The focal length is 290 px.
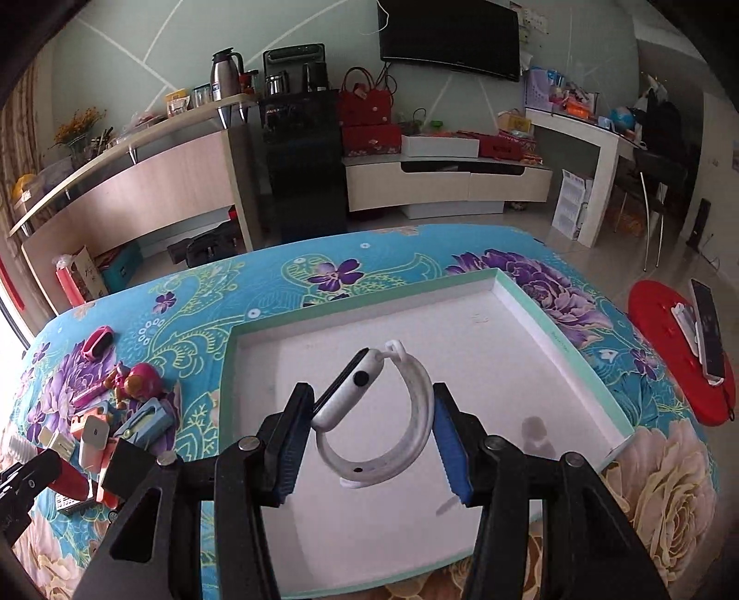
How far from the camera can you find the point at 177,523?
0.043m

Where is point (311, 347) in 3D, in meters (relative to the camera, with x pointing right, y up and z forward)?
(-0.055, -0.028, 0.266)

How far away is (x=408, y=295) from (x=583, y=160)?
102.01 inches

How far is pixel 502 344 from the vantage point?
25.3 centimetres

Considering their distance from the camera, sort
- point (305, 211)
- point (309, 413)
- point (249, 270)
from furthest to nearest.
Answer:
1. point (305, 211)
2. point (249, 270)
3. point (309, 413)

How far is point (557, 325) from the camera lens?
0.865 ft

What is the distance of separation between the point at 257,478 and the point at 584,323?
344 millimetres

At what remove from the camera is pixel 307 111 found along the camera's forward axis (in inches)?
35.37

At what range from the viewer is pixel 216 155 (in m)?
1.045

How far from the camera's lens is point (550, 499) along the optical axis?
2.20 inches

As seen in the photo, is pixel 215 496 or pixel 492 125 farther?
pixel 492 125

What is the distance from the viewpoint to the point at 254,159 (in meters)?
1.171

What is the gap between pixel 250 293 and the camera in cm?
32.9

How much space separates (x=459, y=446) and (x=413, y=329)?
8.01 inches

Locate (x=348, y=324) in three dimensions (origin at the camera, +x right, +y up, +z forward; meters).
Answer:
(-0.020, -0.007, 0.284)

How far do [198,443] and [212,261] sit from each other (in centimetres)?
118.8

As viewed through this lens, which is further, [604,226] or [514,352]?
[604,226]
